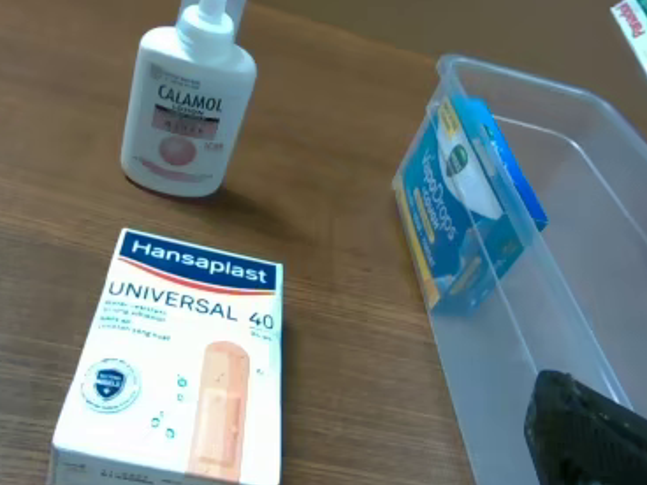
Quick question: the white Hansaplast box located at (167, 440) or the small Calamol bottle, which is farther from the gripper's fingertips? The small Calamol bottle
With the container located at (545, 325) held fixed, is a leftward move what the gripper needs to line up with it? Write 1 for yes and 0 for no. 0
I need the image direction: is the container located at (545, 325) up or down from the small Calamol bottle in this shot? Down
